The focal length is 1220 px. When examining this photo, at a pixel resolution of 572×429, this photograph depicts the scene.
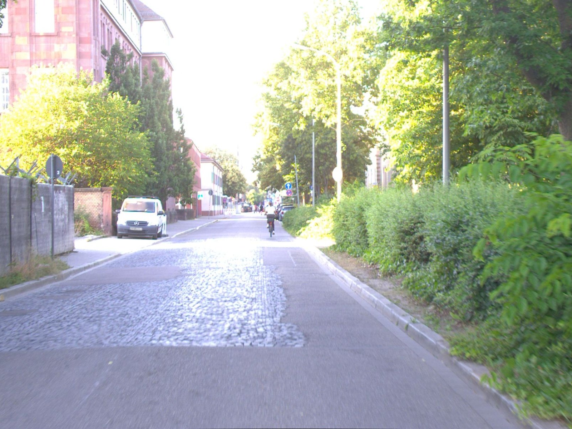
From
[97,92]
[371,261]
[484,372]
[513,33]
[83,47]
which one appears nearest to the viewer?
[484,372]

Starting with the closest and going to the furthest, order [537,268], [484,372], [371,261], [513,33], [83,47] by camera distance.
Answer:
1. [537,268]
2. [484,372]
3. [513,33]
4. [371,261]
5. [83,47]

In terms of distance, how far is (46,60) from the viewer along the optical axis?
70.4 m

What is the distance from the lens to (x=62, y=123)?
58665 millimetres

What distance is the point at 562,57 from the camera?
24231 millimetres

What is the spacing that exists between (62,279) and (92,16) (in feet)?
149

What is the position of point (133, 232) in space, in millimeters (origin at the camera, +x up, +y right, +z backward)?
(-842, -6980, -56229)

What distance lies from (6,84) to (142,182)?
613 inches

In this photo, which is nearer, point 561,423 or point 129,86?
point 561,423

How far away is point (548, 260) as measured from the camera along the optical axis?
30.9 ft

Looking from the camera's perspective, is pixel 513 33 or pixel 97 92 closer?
pixel 513 33

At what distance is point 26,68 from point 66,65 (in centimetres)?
224

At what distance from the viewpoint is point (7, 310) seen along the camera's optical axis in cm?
2072

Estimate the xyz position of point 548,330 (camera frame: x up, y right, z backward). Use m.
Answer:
(-0.93, 2.13, -9.91)

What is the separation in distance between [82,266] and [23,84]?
37953mm

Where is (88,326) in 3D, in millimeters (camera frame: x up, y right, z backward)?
(-1534, -2721, -16904)

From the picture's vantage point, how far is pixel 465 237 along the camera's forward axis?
15.9 m

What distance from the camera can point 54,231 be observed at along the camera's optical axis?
112ft

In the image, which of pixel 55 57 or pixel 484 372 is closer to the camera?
pixel 484 372

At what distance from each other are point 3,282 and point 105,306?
3.48 metres

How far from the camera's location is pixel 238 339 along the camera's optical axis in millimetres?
14888

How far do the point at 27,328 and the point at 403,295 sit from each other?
21.9 feet

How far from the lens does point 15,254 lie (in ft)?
82.0
